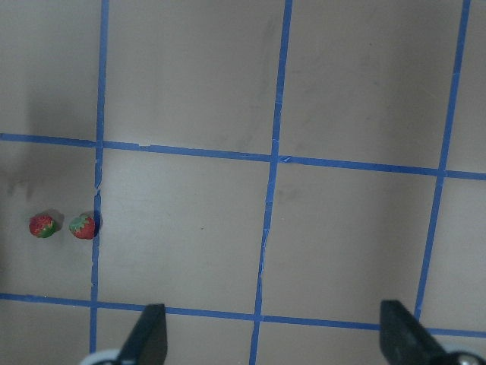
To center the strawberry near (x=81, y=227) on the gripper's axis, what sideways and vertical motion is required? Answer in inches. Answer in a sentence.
You'd move 9.3 inches to the left and 1.4 inches down.
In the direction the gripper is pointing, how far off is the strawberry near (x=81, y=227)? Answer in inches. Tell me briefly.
Roughly 12.3 inches ahead of the tips.
